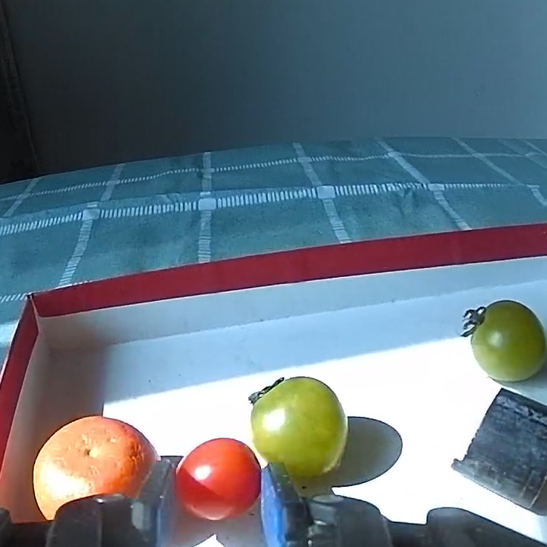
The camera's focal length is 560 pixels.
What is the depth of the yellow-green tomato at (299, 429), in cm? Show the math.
Actual size: about 3.7 cm
Opposite edges: (275, 381), (323, 477)
Size in pixels = sqrt((323 - 275)^2 + (477 - 381)^2) = 107 px
Depth = focal length * actual size / size in pixels = 560 * 3.7 / 107 = 19.4 cm
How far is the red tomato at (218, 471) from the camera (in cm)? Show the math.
Actual size: about 2.4 cm
Opposite edges: (218, 438), (218, 520)
Size in pixels = 520 - 438 = 82 px
Depth = focal length * actual size / size in pixels = 560 * 2.4 / 82 = 16.4 cm
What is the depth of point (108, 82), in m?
1.081
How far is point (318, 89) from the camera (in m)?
1.001
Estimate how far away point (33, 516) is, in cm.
19.1
